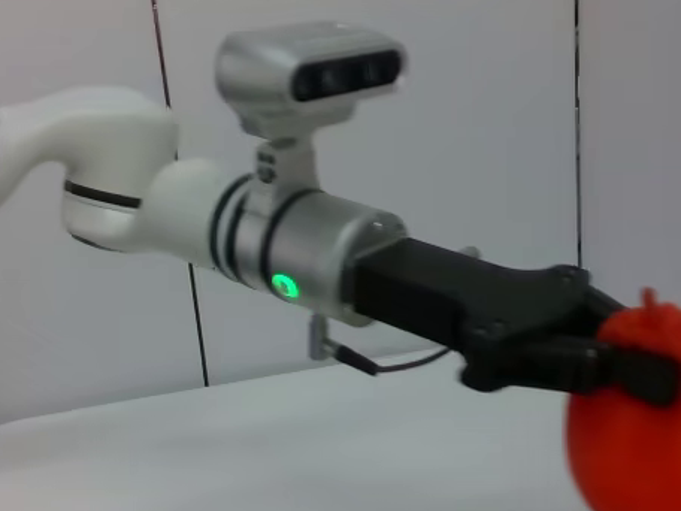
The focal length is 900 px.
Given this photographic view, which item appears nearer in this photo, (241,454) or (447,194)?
(241,454)

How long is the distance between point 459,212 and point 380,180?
0.091m

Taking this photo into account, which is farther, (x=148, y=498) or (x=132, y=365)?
(x=132, y=365)

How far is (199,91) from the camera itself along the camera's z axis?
824 millimetres

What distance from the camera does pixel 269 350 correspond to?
0.895 m

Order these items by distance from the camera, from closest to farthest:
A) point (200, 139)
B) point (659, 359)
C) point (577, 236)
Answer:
1. point (659, 359)
2. point (200, 139)
3. point (577, 236)

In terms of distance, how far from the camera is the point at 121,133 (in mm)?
513

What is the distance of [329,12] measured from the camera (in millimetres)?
838

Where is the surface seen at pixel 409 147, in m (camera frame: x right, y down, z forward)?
(0.068, -0.106, 0.884)

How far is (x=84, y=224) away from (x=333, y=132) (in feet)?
1.248

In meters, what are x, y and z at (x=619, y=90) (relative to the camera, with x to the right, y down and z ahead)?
(0.259, -0.153, 0.844)

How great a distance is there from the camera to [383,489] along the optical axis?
25.10 inches

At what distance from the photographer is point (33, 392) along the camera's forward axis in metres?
0.842

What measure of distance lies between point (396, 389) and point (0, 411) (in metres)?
0.362

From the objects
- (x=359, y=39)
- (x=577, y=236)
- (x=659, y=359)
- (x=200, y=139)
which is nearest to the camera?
(x=659, y=359)

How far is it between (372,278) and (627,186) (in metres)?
0.499

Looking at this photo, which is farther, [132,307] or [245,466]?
[132,307]

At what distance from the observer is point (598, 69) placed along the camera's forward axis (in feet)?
2.870

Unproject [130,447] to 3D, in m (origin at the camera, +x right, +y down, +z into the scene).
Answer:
(-0.173, 0.159, 0.748)

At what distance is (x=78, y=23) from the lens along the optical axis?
78.6 cm

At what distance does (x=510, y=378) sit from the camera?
39.4 cm

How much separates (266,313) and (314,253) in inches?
17.78

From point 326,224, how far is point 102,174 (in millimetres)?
146
